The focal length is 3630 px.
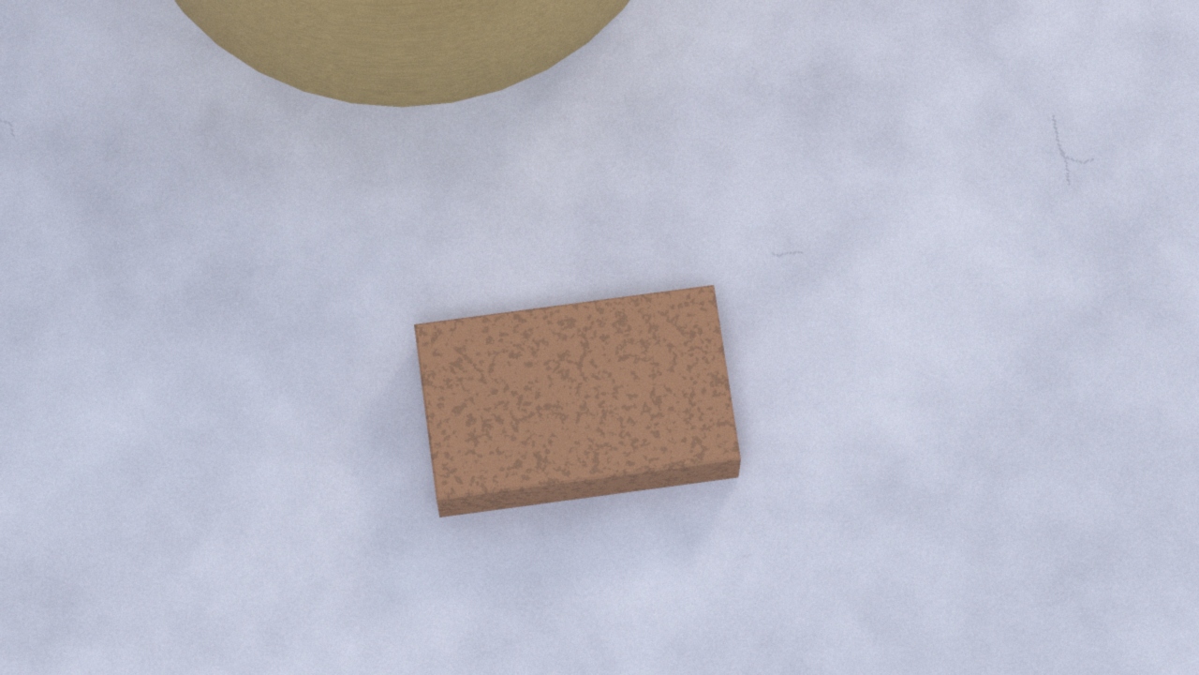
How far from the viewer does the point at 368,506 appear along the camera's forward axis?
117.6cm

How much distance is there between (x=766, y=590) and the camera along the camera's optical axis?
1.168m

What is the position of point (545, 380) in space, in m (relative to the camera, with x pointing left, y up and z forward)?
(0.017, -0.014, 1.164)

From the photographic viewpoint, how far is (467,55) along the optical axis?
117.8 centimetres

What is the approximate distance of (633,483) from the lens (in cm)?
116.6

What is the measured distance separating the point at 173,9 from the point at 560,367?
0.619 ft

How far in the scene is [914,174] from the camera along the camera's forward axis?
1.209 m

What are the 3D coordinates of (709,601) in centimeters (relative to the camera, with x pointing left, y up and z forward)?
(-3.5, -8.5, 116.7)

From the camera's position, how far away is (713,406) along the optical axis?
1161 mm

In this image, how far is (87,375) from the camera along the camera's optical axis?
118.9cm

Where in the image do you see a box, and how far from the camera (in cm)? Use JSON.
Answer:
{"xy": [577, 400], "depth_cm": 116.1}

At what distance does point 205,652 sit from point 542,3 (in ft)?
0.766

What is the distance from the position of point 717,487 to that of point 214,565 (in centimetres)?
16.4

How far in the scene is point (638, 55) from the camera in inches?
48.10

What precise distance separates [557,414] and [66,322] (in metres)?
0.168
